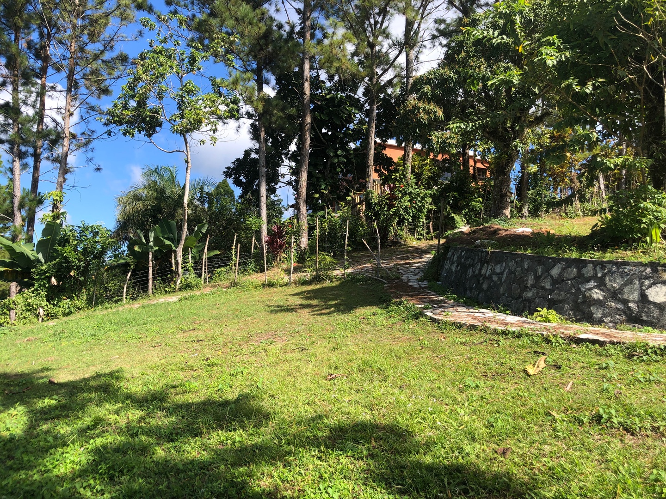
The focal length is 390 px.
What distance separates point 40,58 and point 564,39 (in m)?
21.7

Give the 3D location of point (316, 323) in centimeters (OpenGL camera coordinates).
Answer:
(-31, -140, -743)

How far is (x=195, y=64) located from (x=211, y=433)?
15421 millimetres

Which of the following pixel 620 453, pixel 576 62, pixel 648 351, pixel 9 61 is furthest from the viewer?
pixel 9 61

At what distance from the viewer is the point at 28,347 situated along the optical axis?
26.0 ft

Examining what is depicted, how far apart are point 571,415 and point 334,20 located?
18219mm

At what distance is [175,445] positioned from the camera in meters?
3.29

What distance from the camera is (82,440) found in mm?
3434

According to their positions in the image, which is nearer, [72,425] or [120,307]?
[72,425]

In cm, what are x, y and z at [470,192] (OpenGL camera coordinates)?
(634, 263, -1809)

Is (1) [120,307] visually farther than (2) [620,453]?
Yes

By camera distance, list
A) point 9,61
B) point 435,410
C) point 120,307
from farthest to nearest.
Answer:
1. point 9,61
2. point 120,307
3. point 435,410

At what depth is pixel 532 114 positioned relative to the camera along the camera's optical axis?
531 inches

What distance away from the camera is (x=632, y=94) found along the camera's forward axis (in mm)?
7605

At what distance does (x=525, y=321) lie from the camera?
5.78 metres

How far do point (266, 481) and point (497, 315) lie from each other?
187 inches

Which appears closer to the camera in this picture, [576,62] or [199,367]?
[199,367]

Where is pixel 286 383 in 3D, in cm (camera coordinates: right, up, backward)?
(-53, -152, -445)

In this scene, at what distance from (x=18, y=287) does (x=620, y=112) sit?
17.3 m

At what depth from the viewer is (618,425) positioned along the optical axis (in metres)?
3.08

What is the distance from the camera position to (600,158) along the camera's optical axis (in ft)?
22.2

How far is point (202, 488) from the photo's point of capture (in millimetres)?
2707

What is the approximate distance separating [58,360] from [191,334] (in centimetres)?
214
